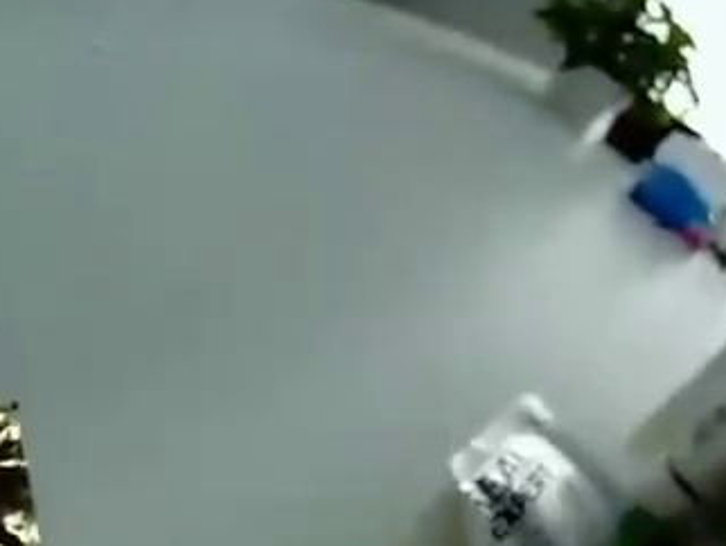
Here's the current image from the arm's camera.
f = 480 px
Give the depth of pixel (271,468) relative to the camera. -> Approx. 5.0 in.
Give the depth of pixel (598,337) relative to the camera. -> Approx. 10.0 in.
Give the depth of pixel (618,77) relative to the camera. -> Approx. 30.3 in.
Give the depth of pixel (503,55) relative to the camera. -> Approx. 52.5 in.
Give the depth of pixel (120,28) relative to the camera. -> Approx. 14.5 in.
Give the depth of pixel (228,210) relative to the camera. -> Approx. 8.4 in.
